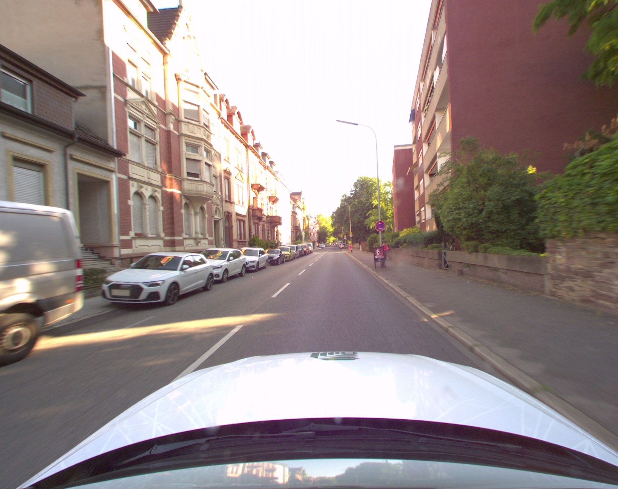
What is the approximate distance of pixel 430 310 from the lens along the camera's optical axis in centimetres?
606

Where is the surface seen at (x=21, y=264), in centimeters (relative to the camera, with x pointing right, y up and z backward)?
(-430, -29, -466)

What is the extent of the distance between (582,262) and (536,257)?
4.08 ft

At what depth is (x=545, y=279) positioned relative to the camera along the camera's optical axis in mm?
6265

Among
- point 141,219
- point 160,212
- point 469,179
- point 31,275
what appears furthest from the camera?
point 160,212

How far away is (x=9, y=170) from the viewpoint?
977 cm

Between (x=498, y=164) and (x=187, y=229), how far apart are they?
18.5 m

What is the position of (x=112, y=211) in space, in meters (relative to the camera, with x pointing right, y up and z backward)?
(-8.93, 1.49, -13.92)

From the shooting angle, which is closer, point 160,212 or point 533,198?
point 533,198

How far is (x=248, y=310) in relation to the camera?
6.89 m

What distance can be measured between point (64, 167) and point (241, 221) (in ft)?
66.6

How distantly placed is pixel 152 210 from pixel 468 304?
55.5 feet

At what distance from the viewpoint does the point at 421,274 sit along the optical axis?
12.1 m

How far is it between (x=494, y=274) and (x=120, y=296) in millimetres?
10757

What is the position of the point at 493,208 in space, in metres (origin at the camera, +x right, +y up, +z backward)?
(5.57, 1.06, -8.27)

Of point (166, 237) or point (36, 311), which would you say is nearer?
point (36, 311)

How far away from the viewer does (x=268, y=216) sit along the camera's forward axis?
43.6 meters

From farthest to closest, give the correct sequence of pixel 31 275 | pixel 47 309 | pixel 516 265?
pixel 516 265 → pixel 47 309 → pixel 31 275

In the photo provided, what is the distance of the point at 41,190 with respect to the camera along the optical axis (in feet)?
35.7

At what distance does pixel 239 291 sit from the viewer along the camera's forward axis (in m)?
10.1

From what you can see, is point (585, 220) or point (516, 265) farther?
point (516, 265)

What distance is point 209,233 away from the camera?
2341cm

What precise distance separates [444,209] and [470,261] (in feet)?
8.09
